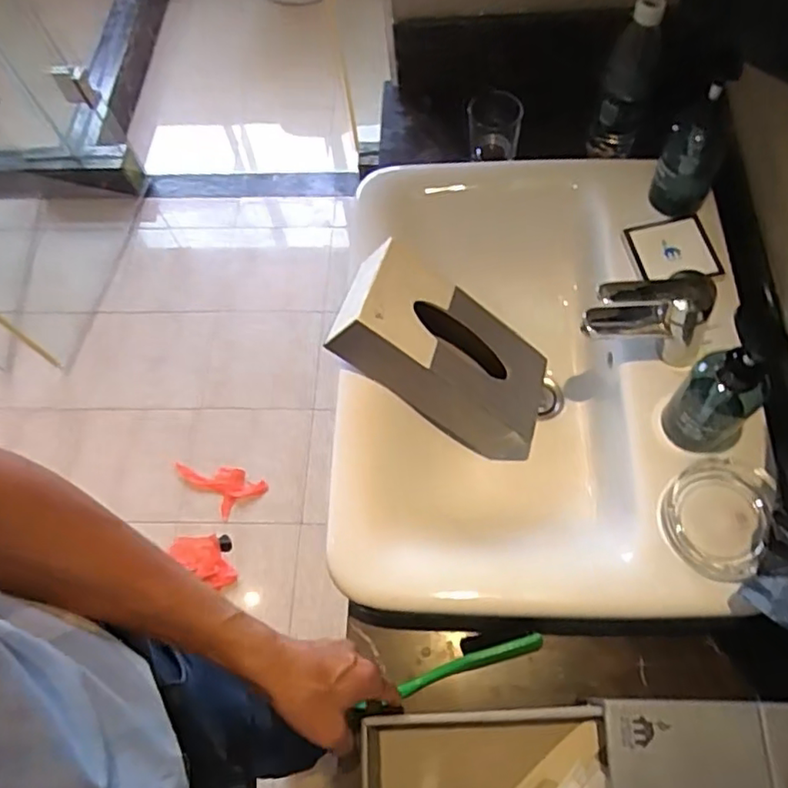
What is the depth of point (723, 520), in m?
0.545
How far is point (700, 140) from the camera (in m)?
0.631
